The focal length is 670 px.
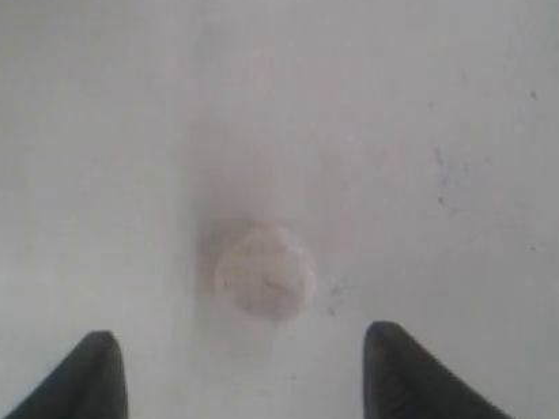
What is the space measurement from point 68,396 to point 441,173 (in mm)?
91

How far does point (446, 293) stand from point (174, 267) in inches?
2.38

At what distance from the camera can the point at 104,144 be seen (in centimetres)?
14.2

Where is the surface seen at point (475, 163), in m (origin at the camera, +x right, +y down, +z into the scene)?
(0.042, -0.010, 0.147)

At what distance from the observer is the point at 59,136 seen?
141 mm

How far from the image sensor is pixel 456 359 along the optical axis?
0.509 ft

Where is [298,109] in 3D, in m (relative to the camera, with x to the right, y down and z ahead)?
(0.004, -0.021, 0.143)

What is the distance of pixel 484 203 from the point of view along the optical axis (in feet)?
0.489

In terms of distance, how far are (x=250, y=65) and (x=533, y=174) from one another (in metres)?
0.065

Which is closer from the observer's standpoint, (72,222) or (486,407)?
(486,407)

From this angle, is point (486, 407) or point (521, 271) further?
point (521, 271)

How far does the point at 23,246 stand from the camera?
0.475 feet

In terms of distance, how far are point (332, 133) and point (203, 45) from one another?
33 mm

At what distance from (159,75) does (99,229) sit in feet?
0.118

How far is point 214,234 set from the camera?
5.78 inches

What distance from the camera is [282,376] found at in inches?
6.05

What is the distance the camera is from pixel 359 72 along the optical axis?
0.142m

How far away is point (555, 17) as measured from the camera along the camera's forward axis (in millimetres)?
143

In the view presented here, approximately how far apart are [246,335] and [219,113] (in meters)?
0.050

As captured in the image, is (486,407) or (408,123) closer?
(486,407)

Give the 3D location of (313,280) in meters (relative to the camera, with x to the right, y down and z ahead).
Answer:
(0.007, 0.016, 0.150)
